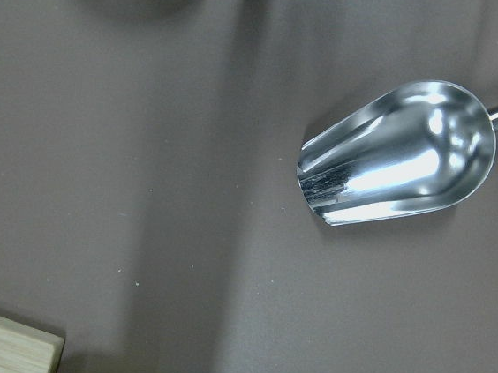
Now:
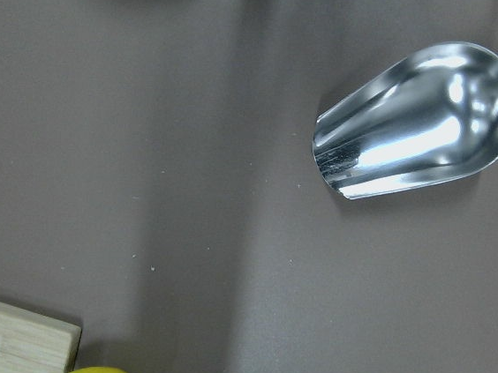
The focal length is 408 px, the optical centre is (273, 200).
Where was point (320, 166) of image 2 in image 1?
[304, 191]
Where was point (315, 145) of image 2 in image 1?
[301, 170]
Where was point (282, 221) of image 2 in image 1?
[265, 242]
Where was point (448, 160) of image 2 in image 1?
[426, 191]
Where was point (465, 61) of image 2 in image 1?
[445, 98]
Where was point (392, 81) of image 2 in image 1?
[377, 112]
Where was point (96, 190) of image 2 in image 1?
[85, 204]
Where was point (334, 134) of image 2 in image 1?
[320, 160]
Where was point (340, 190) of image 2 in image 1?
[323, 215]
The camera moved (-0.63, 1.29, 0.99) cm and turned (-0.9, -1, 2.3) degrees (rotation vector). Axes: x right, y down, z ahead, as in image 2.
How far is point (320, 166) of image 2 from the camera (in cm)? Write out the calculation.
In image 1: (304, 191)
Lens distortion: small
With the camera's turn undone = (304, 191) rotated by (0.9, 1, -2.3) degrees = (311, 183)
Parallax in y = 183 - 166 = 17 px
Pixels from centre = 183 - 200 = -17 px
Depth = (focal length * move down - pixels from centre * move ahead) / parallax = (408 * 1.29 - (-17) * 0.99) / 17 = (526.32 - (-16.83)) / 17 = 543.15 / 17 = 31.9 cm
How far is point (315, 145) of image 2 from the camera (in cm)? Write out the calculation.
In image 1: (301, 170)
Lens distortion: small
With the camera's turn undone = (301, 170) rotated by (0.9, 1, -2.3) degrees = (307, 162)
Parallax in y = 162 - 145 = 17 px
Pixels from centre = 162 - 200 = -38 px
Depth = (focal length * move down - pixels from centre * move ahead) / parallax = (408 * 1.29 - (-38) * 0.99) / 17 = (526.32 - (-37.62)) / 17 = 563.94 / 17 = 33.2 cm
